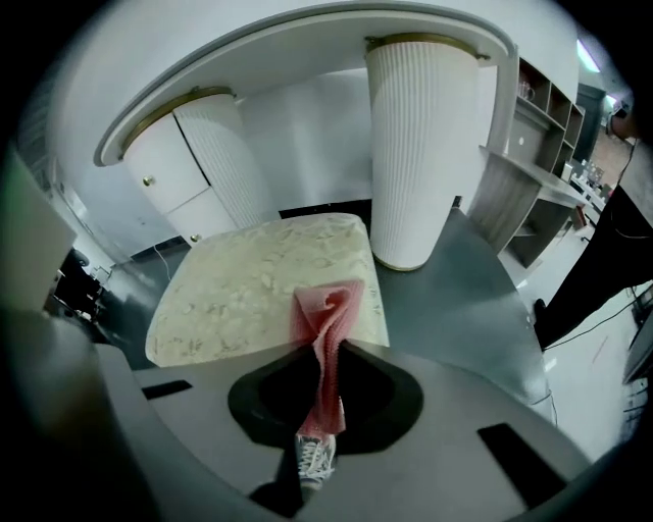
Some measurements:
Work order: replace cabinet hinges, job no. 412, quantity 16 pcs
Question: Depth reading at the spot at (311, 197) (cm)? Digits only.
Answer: 85.6

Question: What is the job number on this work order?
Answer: The job number is 412.

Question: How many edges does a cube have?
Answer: Twelve edges

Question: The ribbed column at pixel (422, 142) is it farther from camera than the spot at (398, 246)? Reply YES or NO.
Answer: NO.

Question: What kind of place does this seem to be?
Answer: An indoor room with furniture

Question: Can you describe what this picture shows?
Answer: A wide, fisheye-style view shows a pink cloth held above a pale patterned cushion or mat on a grey surface, with two white ribbed cabinets or columns behind it and a person partly visible at the right.

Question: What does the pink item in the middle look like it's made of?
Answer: It looks like soft, textured fabric.

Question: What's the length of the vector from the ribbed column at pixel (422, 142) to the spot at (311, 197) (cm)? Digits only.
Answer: 67.8

